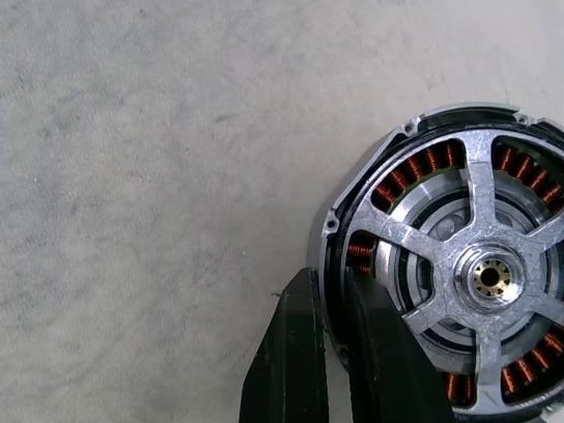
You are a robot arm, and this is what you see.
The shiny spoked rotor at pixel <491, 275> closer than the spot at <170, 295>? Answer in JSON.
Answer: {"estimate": true}
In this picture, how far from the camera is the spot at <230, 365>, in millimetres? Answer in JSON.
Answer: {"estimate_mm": 116}
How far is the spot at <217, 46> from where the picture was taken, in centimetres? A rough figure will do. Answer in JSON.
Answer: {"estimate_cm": 13}
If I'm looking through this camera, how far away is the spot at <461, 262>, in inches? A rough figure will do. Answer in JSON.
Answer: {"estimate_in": 4}
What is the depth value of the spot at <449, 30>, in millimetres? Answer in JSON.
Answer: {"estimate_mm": 147}
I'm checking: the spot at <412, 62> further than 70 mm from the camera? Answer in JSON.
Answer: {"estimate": true}
